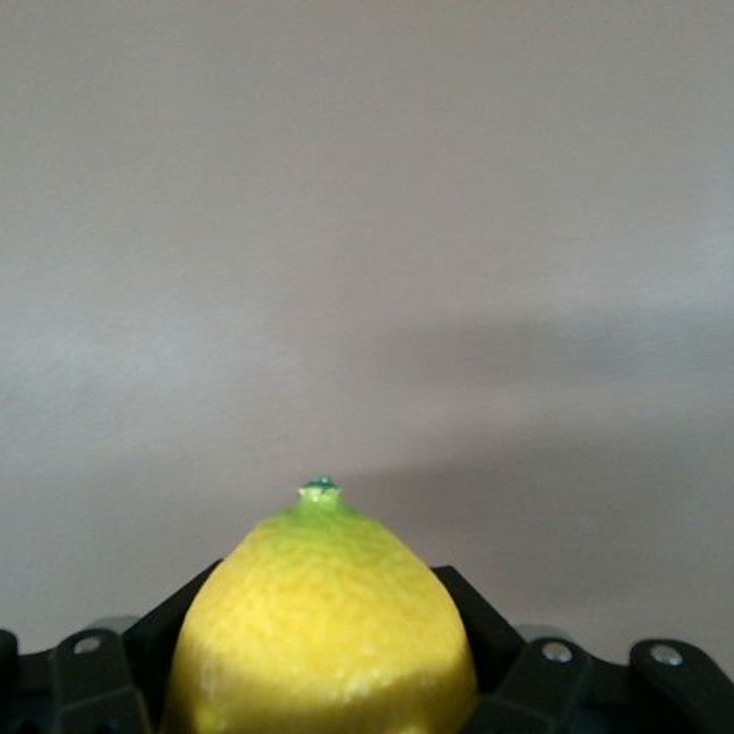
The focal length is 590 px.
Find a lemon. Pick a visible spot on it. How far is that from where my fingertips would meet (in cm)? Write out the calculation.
Where the fingertips would meet: at (336, 597), depth ≈ 16.4 cm
Lemon: at (323, 627), depth ≈ 10.3 cm
Forward = object depth - fingertip depth = 10.3 - 16.4 = -6.1 cm
Right of the fingertips ≈ 0.2 cm
Down from the fingertips ≈ -1.8 cm
Total distance = sqrt(forward^2 + right^2 + down^2) = sqrt((-6.1)^2 + 0.2^2 + (-1.8)^2) = 6.4 cm
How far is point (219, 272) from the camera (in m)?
0.276
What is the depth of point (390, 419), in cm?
27.9
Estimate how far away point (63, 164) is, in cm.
27.3
